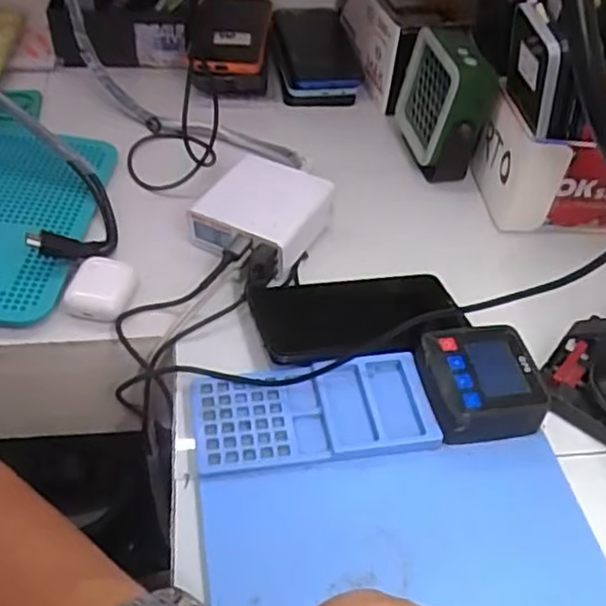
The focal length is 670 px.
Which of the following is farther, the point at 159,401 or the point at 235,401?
the point at 159,401

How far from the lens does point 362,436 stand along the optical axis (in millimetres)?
417

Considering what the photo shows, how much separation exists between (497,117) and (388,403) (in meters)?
0.287

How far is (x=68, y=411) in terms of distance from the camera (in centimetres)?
53.1

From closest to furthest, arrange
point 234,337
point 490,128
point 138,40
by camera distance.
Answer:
point 234,337
point 490,128
point 138,40

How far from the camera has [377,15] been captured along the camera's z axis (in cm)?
69.7

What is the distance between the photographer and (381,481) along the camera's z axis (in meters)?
0.406

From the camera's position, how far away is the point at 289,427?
0.421 meters

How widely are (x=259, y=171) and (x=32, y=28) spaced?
1.302 ft

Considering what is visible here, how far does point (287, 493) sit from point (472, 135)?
35.8 cm

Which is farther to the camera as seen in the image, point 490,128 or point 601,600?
point 490,128

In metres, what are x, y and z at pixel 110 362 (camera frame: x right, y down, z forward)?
(-0.139, 0.043, 0.485)

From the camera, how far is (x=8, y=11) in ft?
2.437

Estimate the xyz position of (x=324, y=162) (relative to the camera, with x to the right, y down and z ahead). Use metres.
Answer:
(0.020, -0.130, 0.624)

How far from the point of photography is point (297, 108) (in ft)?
2.368

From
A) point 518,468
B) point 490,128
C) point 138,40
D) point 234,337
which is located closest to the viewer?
point 518,468

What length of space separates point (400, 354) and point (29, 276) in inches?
10.69

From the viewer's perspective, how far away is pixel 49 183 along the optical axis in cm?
56.9

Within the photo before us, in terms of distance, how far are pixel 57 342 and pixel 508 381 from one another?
0.305 m

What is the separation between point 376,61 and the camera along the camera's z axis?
71.5 cm

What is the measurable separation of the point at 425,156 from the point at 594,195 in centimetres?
14.7

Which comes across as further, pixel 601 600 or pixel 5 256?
pixel 5 256

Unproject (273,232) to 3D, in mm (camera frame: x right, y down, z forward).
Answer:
(-22, -52, 497)
